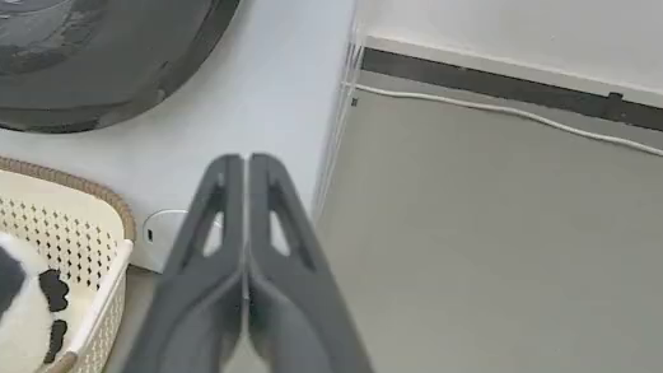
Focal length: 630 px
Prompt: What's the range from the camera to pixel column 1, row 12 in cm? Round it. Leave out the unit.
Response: 48

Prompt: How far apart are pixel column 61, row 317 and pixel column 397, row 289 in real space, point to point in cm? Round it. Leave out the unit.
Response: 38

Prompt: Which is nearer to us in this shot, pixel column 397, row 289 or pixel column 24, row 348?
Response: pixel column 24, row 348

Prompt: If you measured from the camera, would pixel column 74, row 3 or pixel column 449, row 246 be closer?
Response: pixel column 74, row 3

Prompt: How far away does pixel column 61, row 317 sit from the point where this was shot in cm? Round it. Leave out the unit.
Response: 60

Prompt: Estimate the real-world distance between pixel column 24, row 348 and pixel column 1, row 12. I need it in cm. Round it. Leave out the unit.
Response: 30

